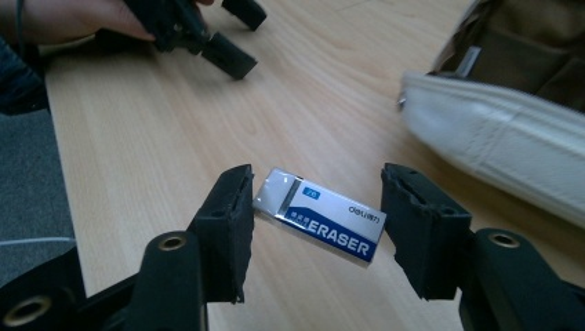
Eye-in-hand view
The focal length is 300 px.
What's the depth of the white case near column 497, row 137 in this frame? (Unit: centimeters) 12.4 centimeters.
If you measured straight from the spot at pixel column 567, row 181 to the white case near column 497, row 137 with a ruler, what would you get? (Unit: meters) 0.029 meters.
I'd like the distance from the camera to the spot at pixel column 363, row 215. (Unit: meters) 0.084 meters.
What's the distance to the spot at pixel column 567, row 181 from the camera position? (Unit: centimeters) 11.6 centimeters.
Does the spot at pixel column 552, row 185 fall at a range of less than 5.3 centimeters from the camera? No.
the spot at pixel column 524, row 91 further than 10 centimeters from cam Yes.
